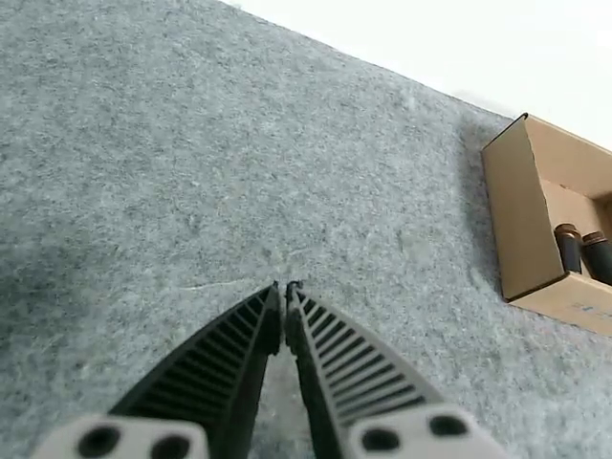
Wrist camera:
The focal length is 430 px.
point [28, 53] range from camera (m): 0.254
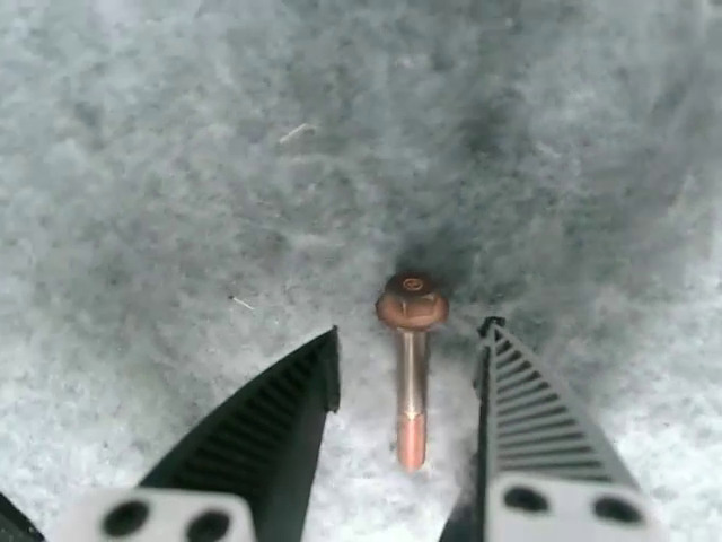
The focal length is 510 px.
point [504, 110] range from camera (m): 0.126
